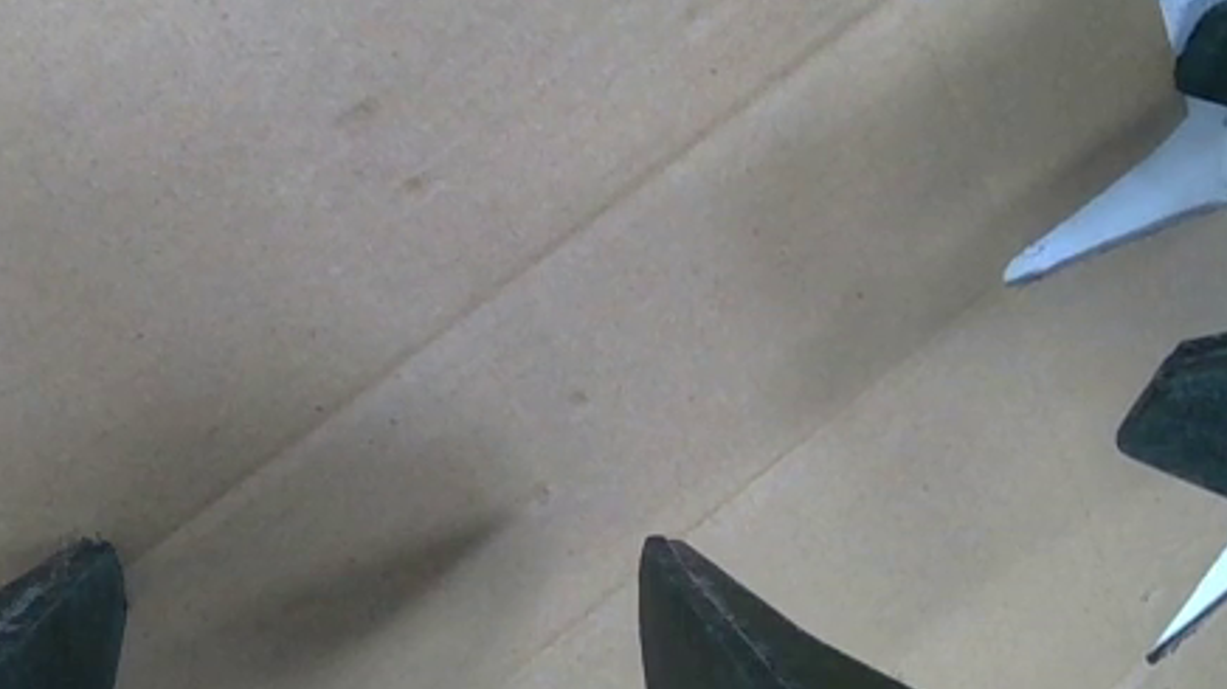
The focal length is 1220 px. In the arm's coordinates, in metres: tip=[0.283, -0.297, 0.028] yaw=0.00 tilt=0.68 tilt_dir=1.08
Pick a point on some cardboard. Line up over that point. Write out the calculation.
Cardboard: pixel (285, 156)
Where the gripper would land: (340, 524)
Offset right in the image ≈ -0.007 m
Offset up in the image ≈ 0.048 m
Image right, in the arm's axes = (cos(yaw), sin(yaw)) = (cos(0.00), sin(0.00)) = (1.000, 0.000)
Image up, in the arm's axes = (-sin(yaw), cos(yaw)) = (0.000, 1.000)
Move = offset right · image right + offset up · image up = -0.007 · (1.000, 0.000) + 0.048 · (0.000, 1.000) = (-0.007, 0.048) m
New position = tip + move = (0.283, -0.297) + (-0.007, 0.048) = (0.276, -0.249) m
Length of the move = √((-0.007)² + 0.048²) = 0.049 m
Lined up before moving (within 0.02 m)? 0.049 ≥ 0.02, so no
